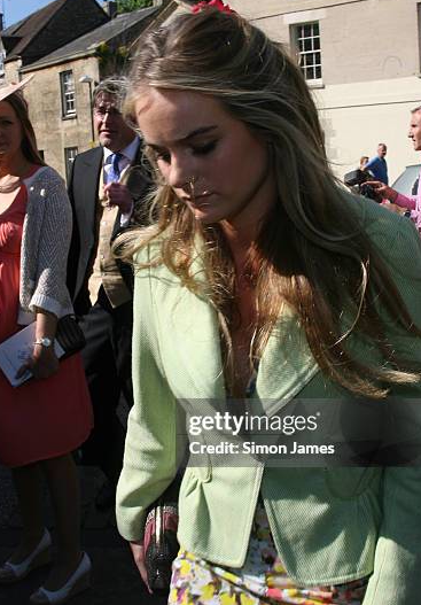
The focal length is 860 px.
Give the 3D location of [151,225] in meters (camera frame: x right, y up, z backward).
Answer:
(-0.13, 0.18, -1.99)

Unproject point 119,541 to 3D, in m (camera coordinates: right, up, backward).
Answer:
(-0.44, -1.17, -4.21)

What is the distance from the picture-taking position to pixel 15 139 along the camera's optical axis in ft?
12.1

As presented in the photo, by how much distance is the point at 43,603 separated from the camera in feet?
11.7

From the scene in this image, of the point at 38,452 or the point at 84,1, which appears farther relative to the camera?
the point at 84,1

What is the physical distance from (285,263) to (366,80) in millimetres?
25471

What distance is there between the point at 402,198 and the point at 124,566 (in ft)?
11.5

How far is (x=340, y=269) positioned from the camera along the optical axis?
1.66m

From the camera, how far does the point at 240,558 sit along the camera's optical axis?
5.41ft

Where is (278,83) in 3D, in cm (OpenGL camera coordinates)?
(13, 43, -169)

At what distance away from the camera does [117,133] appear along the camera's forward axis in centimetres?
413

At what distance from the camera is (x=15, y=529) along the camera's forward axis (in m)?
4.48

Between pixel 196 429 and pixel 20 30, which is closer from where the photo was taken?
pixel 196 429

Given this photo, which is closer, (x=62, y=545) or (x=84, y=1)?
(x=62, y=545)

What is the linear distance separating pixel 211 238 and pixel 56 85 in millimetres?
41232

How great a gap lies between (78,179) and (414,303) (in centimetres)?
293

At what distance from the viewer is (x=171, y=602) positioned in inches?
68.1

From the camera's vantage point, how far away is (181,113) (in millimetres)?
1614

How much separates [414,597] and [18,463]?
7.68 feet

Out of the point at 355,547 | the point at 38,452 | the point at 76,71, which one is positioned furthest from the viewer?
the point at 76,71

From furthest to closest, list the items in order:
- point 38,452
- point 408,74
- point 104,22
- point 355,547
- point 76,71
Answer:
1. point 104,22
2. point 76,71
3. point 408,74
4. point 38,452
5. point 355,547

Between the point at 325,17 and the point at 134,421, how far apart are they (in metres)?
26.8

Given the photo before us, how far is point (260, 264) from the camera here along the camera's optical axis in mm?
1762
